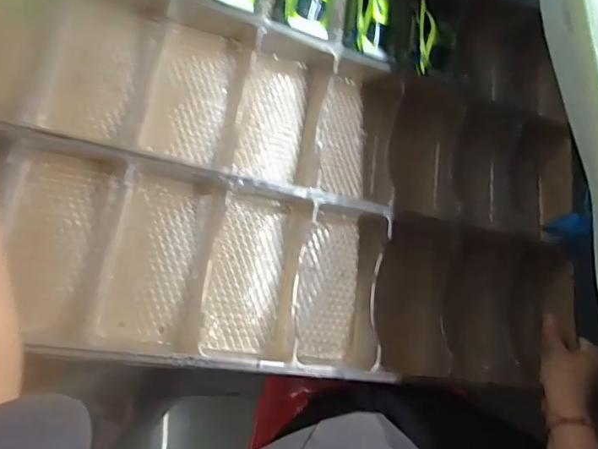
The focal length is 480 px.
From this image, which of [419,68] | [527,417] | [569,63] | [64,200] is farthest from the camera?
[419,68]

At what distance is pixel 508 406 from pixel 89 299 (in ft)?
1.275

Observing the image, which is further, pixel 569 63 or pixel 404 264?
pixel 404 264

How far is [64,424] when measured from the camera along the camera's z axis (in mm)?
202

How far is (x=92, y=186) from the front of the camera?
41.1 centimetres

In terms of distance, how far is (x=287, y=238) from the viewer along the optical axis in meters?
0.468

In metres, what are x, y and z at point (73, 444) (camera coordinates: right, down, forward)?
(-0.086, 0.083, 0.200)

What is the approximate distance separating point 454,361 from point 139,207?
0.332 meters

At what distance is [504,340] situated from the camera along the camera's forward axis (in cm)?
49.4

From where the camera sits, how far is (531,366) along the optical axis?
49.9 cm

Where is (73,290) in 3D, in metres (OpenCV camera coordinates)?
(-0.178, 0.050, 0.399)

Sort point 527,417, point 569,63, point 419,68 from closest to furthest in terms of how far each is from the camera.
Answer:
point 569,63 → point 527,417 → point 419,68

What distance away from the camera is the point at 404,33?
54.2 centimetres

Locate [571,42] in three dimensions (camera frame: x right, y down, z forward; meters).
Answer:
(0.204, -0.136, 0.333)

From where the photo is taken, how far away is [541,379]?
0.489m

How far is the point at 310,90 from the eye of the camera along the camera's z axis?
48.9 centimetres

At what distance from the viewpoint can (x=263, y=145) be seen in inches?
18.79

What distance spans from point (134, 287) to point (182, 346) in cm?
6.4

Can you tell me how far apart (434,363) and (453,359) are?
0.019 m

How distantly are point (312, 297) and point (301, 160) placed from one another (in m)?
0.137

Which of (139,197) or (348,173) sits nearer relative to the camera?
(139,197)

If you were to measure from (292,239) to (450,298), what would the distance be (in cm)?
17.5

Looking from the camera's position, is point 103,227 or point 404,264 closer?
point 103,227
